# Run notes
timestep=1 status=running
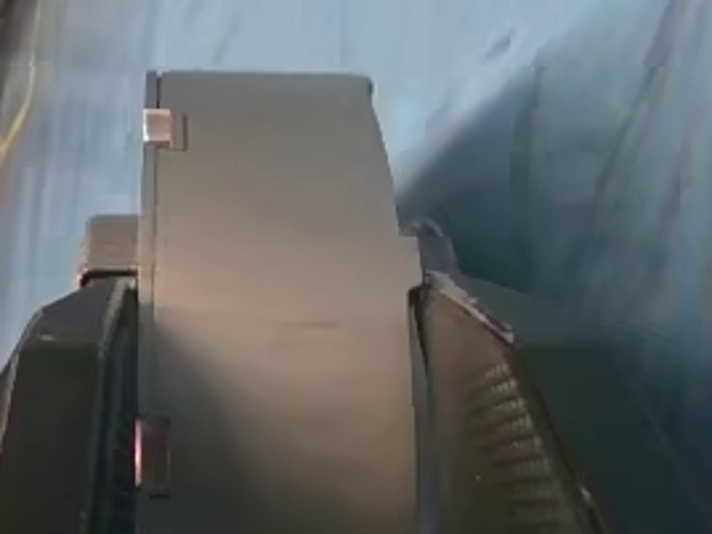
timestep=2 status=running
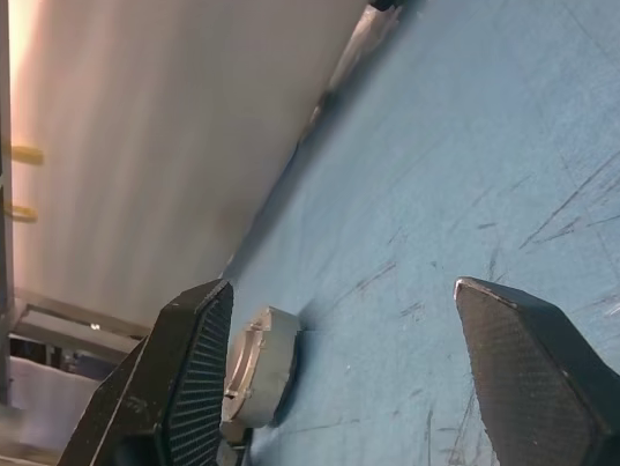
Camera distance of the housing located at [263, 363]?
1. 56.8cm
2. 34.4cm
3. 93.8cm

2

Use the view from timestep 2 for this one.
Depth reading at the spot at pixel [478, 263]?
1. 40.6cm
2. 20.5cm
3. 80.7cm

2

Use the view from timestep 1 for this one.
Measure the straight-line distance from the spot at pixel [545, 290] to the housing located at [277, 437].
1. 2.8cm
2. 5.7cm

2

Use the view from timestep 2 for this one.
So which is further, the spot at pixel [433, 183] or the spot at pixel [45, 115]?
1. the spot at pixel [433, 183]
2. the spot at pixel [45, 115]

2

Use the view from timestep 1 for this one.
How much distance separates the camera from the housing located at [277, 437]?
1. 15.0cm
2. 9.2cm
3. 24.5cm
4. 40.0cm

2

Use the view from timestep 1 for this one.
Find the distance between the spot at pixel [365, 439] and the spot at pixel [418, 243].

2.3cm.

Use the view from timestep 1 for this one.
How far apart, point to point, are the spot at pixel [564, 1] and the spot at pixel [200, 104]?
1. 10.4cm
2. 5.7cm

2

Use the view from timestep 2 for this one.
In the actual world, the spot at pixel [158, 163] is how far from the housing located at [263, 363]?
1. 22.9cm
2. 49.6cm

2

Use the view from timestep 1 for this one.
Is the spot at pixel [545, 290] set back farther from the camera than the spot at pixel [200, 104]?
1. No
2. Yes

2

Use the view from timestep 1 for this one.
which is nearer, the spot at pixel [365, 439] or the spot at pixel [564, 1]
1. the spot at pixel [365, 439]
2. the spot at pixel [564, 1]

1

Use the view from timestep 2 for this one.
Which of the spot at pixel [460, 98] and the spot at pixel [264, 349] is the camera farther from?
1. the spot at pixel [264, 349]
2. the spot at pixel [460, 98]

1

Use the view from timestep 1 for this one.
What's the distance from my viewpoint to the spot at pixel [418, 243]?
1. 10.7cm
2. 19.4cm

1

